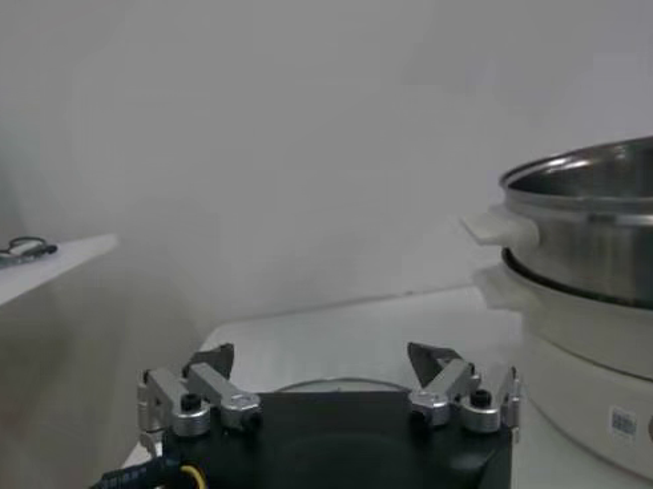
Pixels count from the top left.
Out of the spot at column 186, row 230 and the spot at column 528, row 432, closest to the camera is the spot at column 528, row 432.
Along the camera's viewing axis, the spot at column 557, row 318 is 35.1 centimeters out.
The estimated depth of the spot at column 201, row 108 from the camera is 69.5 centimeters.
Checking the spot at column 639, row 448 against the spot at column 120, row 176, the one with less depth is the spot at column 639, row 448.
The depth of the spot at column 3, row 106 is 70.7 centimeters.
